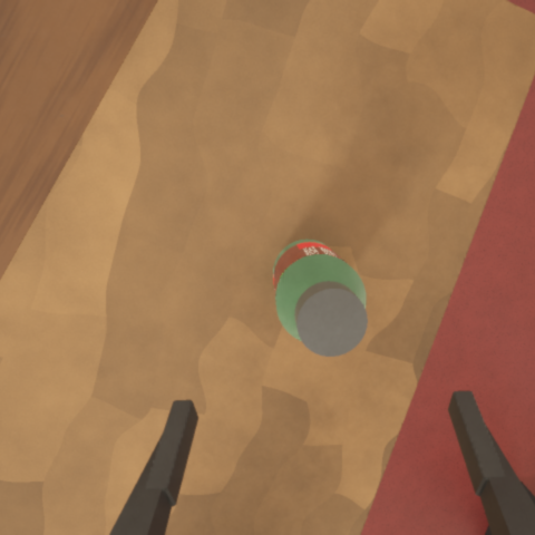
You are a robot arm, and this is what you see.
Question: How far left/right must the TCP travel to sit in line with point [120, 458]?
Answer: 0.138 m left

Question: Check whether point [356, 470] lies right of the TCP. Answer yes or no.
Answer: Yes

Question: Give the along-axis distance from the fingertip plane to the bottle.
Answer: Approximately 0.045 m

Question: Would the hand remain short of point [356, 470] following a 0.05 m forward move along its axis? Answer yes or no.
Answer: Yes

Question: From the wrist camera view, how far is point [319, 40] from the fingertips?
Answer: Approximately 0.209 m

